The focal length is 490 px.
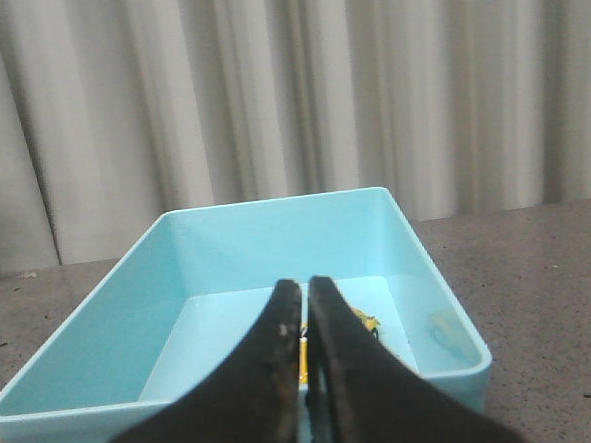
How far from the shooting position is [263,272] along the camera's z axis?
0.533 metres

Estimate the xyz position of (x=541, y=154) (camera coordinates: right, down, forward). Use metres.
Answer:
(0.334, -0.092, 0.671)

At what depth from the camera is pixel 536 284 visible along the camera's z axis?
19.11 inches

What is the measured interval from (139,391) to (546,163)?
1.922 feet

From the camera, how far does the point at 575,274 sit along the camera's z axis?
495 millimetres

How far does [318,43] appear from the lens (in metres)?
0.640

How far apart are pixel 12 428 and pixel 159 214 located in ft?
1.585

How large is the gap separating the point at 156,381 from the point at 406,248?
227mm

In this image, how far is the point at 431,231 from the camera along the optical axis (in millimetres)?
644

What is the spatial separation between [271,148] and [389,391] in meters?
0.622

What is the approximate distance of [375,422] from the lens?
5.8 centimetres

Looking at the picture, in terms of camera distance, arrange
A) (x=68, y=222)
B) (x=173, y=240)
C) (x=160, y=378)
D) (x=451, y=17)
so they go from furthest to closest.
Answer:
(x=68, y=222) > (x=451, y=17) > (x=173, y=240) > (x=160, y=378)

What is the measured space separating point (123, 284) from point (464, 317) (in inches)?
10.22

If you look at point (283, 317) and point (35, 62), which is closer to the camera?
point (283, 317)

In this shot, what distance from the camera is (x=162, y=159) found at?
0.689 metres

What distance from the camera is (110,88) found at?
0.631 meters

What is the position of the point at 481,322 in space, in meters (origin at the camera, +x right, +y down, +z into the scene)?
(0.161, 0.087, 0.434)

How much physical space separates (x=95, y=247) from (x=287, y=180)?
0.282 meters

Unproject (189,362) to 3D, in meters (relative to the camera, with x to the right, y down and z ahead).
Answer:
(-0.090, 0.119, 0.429)

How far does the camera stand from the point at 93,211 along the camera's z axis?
679 millimetres

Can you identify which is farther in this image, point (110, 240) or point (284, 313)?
point (110, 240)

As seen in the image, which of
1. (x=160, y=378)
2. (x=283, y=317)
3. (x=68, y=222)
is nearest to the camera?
(x=283, y=317)

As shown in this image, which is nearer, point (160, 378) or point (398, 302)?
point (160, 378)
